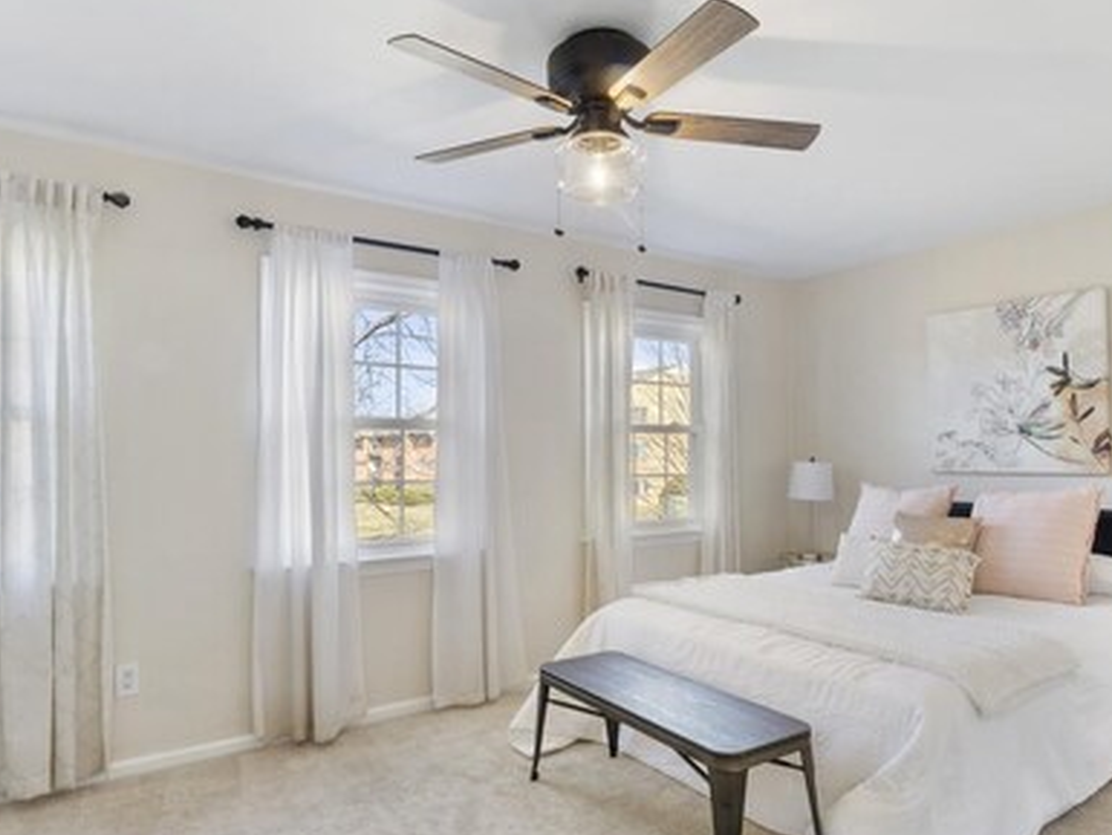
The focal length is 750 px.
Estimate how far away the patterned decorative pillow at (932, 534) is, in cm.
340.8
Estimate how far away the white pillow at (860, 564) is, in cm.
355.1
